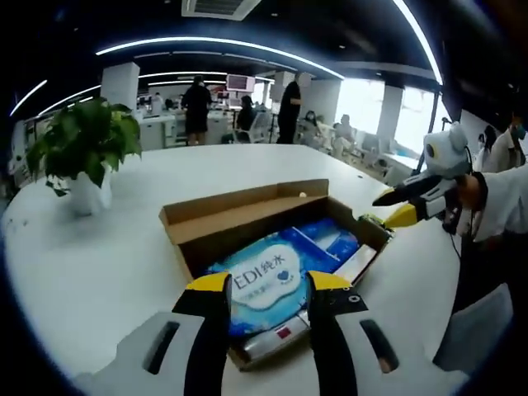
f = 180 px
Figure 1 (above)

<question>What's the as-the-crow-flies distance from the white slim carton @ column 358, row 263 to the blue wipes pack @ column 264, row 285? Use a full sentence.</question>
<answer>The vector from the white slim carton @ column 358, row 263 to the blue wipes pack @ column 264, row 285 has a length of 13.8 cm.</answer>
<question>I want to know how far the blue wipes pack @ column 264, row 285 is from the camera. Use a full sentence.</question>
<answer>The z-distance from the camera to the blue wipes pack @ column 264, row 285 is 19.8 cm.</answer>
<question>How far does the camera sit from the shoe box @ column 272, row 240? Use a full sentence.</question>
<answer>The shoe box @ column 272, row 240 sits 25.4 cm from the camera.</answer>
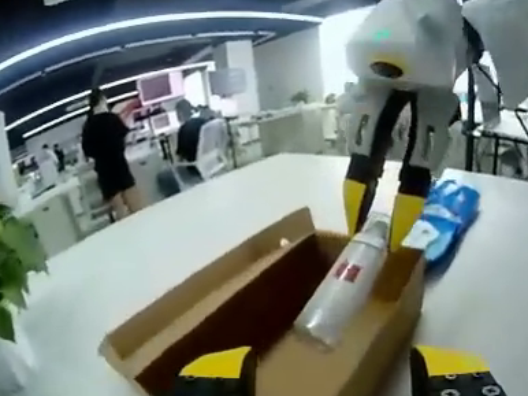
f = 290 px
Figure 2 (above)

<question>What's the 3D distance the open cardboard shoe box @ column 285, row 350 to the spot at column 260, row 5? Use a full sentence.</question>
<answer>Going straight from the open cardboard shoe box @ column 285, row 350 to the spot at column 260, row 5 covers 534.3 cm.</answer>
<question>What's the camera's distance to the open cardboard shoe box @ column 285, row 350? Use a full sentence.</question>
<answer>The estimated depth of the open cardboard shoe box @ column 285, row 350 from the camera is 30.2 cm.</answer>
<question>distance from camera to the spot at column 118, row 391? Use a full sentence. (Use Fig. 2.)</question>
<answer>From the lens, the spot at column 118, row 391 is about 28.3 cm away.</answer>
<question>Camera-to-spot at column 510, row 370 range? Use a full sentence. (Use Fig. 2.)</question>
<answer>The picture puts the spot at column 510, row 370 at a depth of 17.1 cm.</answer>
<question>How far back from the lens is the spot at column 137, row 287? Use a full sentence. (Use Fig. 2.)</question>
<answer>Along the camera's viewing axis, the spot at column 137, row 287 is 51.3 cm out.</answer>
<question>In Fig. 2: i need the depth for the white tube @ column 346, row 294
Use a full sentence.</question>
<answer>The range from the camera to the white tube @ column 346, row 294 is 17.2 cm.</answer>
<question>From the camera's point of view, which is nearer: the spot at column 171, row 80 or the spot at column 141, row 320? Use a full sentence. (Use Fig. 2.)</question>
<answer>Of the spot at column 171, row 80 and the spot at column 141, row 320, the lower depth value goes to the spot at column 141, row 320.</answer>
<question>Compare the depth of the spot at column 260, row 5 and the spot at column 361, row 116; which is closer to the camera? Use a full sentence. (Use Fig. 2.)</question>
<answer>Weighing the spot at column 260, row 5 against the spot at column 361, row 116 for camera distance, the nearer is the spot at column 361, row 116.</answer>
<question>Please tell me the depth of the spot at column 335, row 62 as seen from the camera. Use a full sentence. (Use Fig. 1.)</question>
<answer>From the lens, the spot at column 335, row 62 is about 354.9 cm away.</answer>
